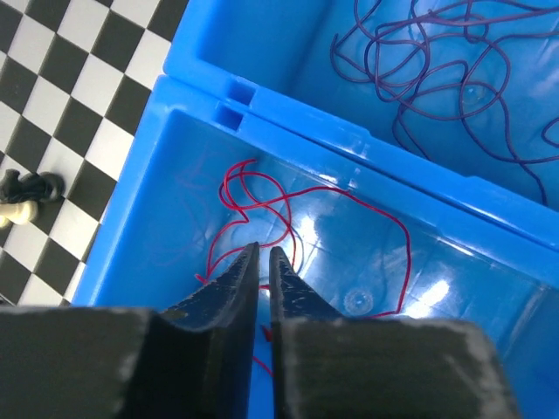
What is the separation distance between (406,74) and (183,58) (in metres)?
0.145

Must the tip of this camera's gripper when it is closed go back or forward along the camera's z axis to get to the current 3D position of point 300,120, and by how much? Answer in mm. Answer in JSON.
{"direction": "back", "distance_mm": 23}

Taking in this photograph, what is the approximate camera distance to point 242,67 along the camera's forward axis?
0.169m

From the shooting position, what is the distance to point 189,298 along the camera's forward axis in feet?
0.287

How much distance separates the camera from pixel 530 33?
197 millimetres

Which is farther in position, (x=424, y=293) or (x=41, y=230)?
(x=41, y=230)

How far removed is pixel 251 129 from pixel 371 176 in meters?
0.049

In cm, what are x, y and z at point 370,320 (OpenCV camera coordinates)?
(0.9, 1.1, 3.4)

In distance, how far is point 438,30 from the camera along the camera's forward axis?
20.8cm

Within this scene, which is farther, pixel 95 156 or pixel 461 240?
pixel 95 156

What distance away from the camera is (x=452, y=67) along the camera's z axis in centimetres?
20.8

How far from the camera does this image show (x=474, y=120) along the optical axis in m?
0.207

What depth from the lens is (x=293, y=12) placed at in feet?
0.622

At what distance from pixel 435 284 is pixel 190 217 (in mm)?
158

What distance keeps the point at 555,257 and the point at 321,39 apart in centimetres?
18.6

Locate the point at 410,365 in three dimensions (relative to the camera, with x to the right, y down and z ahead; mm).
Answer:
(12, 14, 31)

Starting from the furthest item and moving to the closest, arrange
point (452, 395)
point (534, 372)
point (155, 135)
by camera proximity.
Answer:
point (534, 372) > point (155, 135) > point (452, 395)

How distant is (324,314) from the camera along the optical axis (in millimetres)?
77

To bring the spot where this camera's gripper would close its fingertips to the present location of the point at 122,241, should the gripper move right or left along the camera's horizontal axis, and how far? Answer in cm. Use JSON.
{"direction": "left", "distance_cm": 6.3}

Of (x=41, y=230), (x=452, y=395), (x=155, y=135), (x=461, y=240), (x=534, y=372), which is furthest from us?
(x=41, y=230)

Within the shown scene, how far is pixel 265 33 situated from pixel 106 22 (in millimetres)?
151

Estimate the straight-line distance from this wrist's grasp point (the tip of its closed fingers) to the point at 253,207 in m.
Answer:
0.090

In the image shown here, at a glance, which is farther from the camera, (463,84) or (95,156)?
(95,156)

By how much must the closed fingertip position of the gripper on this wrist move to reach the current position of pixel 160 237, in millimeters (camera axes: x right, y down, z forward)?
(-55, -4, 25)

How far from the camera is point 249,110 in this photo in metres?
0.132

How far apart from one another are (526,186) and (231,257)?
7.70 inches

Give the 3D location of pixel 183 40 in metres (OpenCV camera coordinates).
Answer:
(-0.038, -0.069, 0.136)
